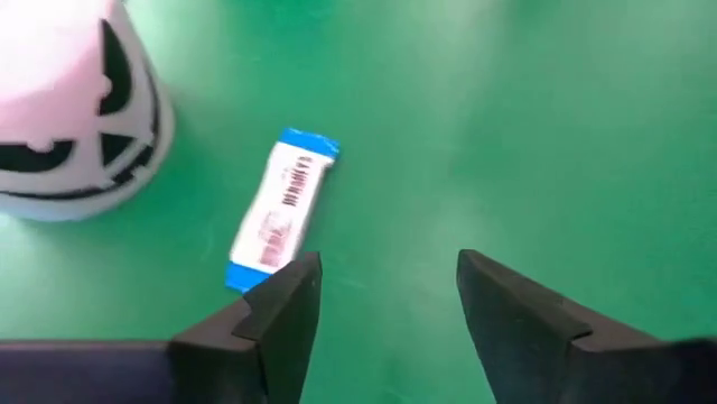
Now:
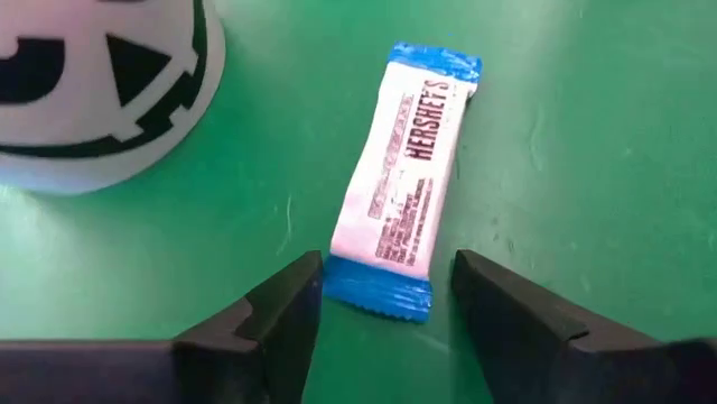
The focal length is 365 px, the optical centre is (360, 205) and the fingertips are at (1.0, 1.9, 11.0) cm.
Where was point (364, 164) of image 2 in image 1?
[256, 208]
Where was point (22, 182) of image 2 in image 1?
[21, 213]
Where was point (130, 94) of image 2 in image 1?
[109, 163]
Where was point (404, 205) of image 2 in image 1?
[279, 234]
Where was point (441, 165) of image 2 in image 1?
[304, 209]
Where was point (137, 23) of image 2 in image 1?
[117, 123]
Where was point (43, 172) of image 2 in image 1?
[39, 208]
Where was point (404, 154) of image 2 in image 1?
[282, 202]
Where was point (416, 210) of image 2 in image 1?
[285, 236]
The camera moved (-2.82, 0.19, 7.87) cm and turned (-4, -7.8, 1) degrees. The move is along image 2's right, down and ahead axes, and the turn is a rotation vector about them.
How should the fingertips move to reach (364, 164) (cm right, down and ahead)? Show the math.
In image 1: (256, 208)
Lens distortion: small
Corrected for the turn = (256, 208) rotated by (4, 7.8, -1) degrees = (308, 184)
Disparity in x = 308 - 364 = -56 px
Pixels from centre = 308 - 360 = -52 px
Depth = (focal length · move right - pixels from centre · move ahead) / disparity = (365 · (-2.82) - (-52) · 7.87) / (-56) = (-1029.3 - (-409.24)) / (-56) = -620.06 / (-56) = 11.1 cm
Right of the camera = (x - centre x) · depth / focal length = (364 - 360) · 11.1 / 365 = 0.1 cm
Down from the camera = (y - centre y) · depth / focal length = (164 - 205) · 11.1 / 365 = -1.2 cm
Offset = (right, down, depth) - fingertips = (0.1, -1.2, 11.1) - (1.0, 1.9, 11.0) = (-0.9, -3.1, 0.1) cm
Between the fingers? no
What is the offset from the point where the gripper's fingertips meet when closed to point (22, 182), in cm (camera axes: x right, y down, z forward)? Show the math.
In image 1: (21, 213)
Lens distortion: small
Corrected for the turn = (21, 213) rotated by (4, 7.8, -1) degrees = (103, 193)
Disparity in x = 103 - 22 = 81 px
Pixels from centre = 103 - 360 = -257 px
Depth = (focal length · move right - pixels from centre · move ahead) / disparity = (365 · (-2.82) - (-257) · 7.87) / 81 = (-1029.3 - (-2022.59)) / 81 = 993.29 / 81 = 12.3 cm
Right of the camera ≈ -11.6 cm
Down from the camera ≈ -0.8 cm
Offset = (right, down, depth) - fingertips = (-11.6, -0.8, 12.3) - (1.0, 1.9, 11.0) = (-12.6, -2.7, 1.3) cm
Between the fingers? no
